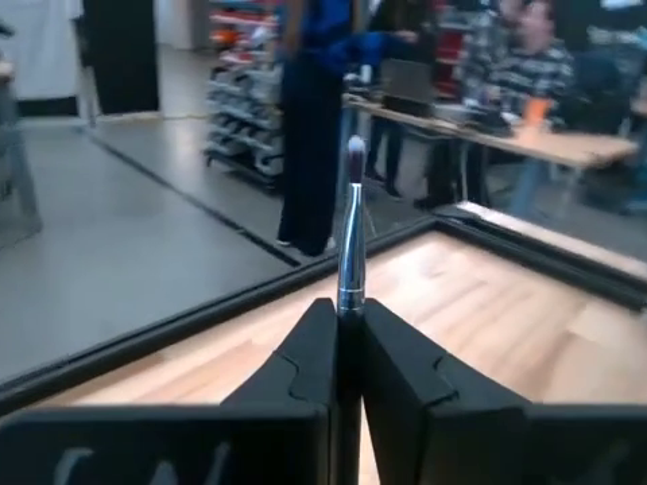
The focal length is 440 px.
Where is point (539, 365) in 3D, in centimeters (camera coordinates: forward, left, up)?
(44.9, -22.0, -12.6)

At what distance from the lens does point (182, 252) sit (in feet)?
7.46

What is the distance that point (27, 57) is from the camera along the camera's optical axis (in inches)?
147.53

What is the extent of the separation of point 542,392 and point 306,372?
1.379 ft

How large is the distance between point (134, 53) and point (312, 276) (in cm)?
464.0

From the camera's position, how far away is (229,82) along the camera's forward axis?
3152mm

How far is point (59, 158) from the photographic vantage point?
3.37m

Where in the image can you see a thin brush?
[349,229]

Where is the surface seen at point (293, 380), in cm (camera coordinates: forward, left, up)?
(6.5, 0.5, -2.1)

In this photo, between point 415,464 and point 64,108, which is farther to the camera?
point 64,108

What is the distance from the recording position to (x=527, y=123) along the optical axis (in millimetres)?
2141

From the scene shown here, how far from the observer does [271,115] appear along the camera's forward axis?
2.91 meters

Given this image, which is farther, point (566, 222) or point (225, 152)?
point (225, 152)

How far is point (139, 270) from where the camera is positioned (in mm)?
2079

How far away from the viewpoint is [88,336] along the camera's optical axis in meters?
1.64

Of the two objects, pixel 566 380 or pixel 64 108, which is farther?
pixel 64 108

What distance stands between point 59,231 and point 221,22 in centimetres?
188.7

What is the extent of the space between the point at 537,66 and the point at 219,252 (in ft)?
6.16
